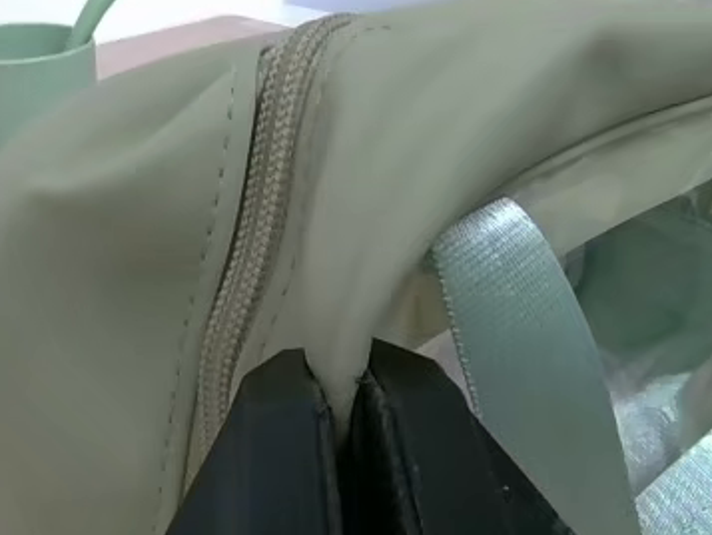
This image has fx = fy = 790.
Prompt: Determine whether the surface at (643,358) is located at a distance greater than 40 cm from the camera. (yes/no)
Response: no

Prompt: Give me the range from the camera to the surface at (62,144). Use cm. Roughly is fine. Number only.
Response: 12

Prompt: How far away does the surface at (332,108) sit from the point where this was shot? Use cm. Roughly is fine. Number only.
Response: 11

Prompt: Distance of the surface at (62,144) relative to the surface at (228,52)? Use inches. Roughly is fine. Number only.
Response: 1

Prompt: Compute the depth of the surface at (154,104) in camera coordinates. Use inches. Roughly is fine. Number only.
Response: 5

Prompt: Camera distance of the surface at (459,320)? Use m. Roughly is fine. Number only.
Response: 0.11

